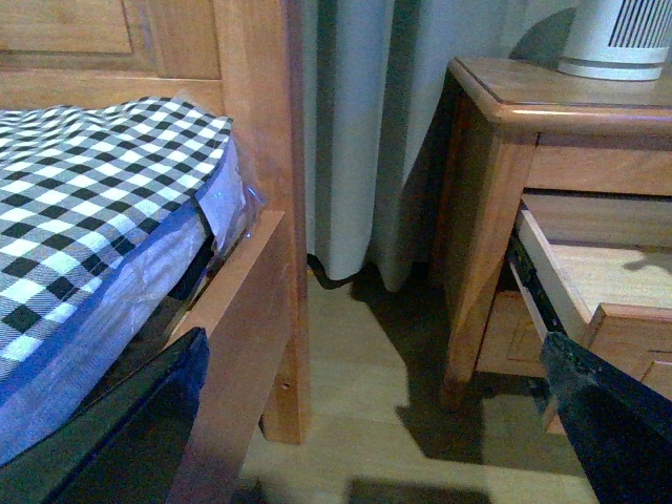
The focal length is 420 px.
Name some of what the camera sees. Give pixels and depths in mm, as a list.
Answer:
- nightstand (488,210): 468 mm

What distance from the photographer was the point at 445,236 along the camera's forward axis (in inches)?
31.42

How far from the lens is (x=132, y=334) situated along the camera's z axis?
222 mm

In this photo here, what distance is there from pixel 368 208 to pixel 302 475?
0.513m

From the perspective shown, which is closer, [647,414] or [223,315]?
[647,414]

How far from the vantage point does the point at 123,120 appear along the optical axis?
317 mm

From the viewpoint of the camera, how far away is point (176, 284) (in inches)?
10.68

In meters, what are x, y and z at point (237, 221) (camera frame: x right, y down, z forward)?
(-0.082, -0.031, 0.354)

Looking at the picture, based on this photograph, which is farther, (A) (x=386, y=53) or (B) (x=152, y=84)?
(A) (x=386, y=53)

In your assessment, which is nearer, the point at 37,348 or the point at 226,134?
the point at 37,348

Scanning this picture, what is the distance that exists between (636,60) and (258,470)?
74.0 centimetres

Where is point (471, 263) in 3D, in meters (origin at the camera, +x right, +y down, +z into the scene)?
(0.167, 0.006, 0.513)

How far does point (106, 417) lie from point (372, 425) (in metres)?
0.641

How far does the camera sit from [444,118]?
0.776 metres

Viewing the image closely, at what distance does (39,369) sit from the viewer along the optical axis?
0.169 metres

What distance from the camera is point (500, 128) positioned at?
0.422m

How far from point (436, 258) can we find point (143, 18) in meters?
0.699

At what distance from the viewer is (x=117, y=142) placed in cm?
29.1
